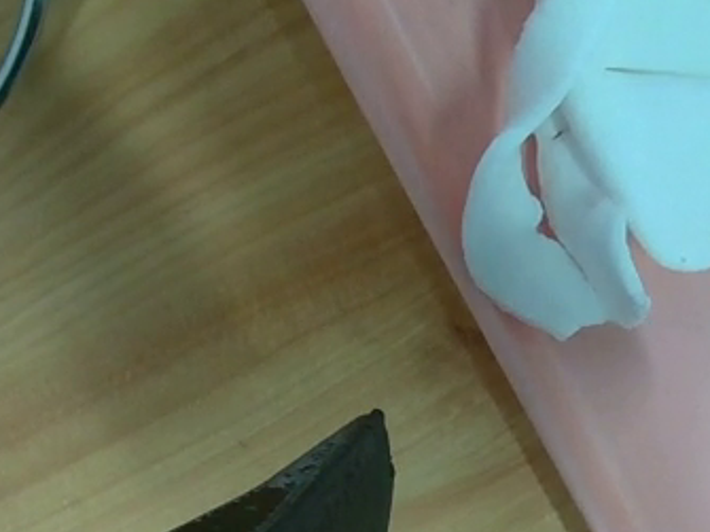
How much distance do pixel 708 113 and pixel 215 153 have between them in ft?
0.25

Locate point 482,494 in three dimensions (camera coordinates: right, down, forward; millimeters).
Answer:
(24, 44, 176)

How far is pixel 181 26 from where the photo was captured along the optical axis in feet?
0.46

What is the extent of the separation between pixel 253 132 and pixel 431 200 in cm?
2.9

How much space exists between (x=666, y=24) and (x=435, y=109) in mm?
37

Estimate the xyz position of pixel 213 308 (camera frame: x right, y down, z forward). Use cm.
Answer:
(-2.2, 0.7, 15.7)

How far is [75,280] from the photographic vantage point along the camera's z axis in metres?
0.15

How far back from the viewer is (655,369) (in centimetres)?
16.5

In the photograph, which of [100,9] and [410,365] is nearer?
[100,9]

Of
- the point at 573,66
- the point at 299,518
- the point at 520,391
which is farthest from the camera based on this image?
the point at 520,391

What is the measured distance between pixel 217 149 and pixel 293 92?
1.4 cm

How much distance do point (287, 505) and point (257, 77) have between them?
6.6 centimetres

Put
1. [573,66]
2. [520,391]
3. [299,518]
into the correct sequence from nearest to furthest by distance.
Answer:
[299,518] < [573,66] < [520,391]

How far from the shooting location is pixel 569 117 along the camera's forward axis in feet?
0.45

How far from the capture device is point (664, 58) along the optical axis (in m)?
0.13

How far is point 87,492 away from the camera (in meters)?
0.17

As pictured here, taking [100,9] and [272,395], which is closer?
[100,9]

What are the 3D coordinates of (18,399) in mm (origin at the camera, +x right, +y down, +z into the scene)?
(-52, 22, 162)

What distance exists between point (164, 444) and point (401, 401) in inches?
1.60

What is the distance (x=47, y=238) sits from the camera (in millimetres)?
152

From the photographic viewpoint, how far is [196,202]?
0.15 m

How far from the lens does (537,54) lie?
0.429 feet
